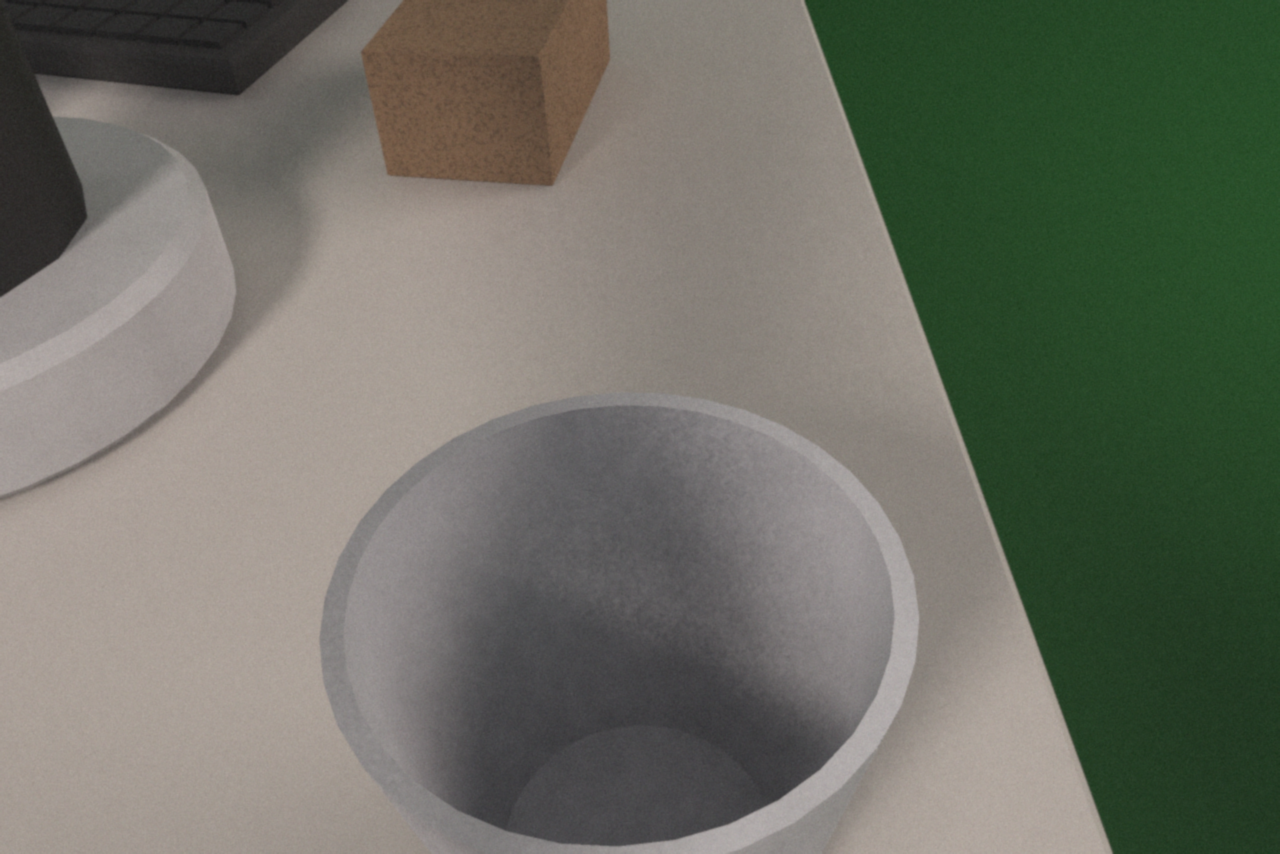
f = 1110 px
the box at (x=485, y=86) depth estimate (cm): 34.1
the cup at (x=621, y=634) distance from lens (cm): 19.7
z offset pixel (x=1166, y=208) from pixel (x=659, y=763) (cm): 125.7
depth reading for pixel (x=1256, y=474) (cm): 110.8
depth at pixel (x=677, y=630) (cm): 19.5
